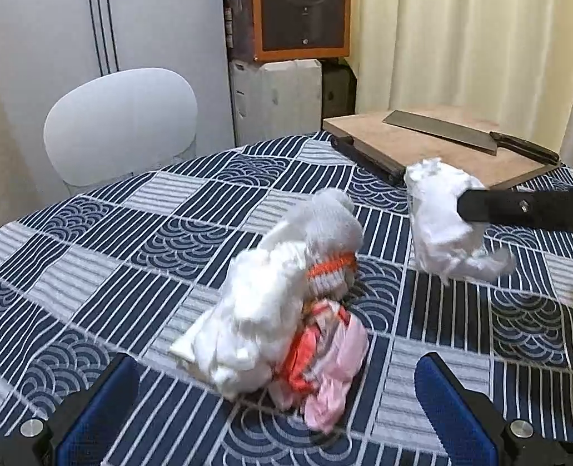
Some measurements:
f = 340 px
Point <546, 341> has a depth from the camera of 7.9 inches.
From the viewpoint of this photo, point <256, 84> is 49.8 inches away.
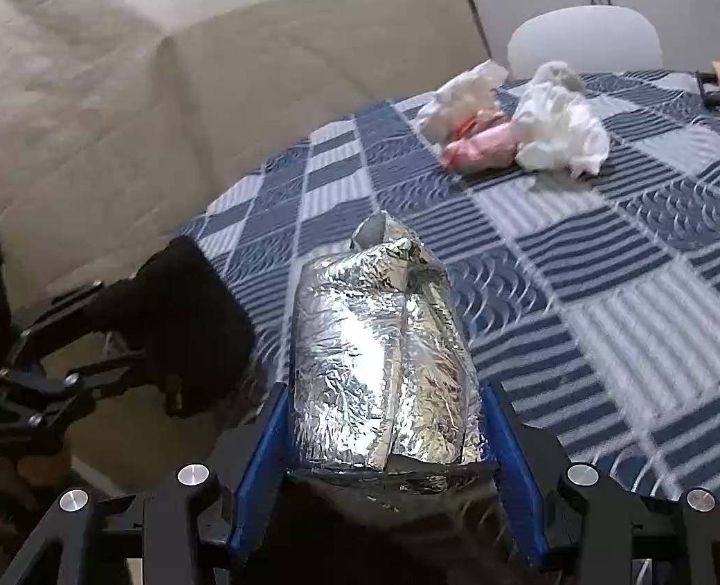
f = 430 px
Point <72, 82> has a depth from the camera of 16.7 inches.
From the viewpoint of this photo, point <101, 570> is 2.3 inches away.
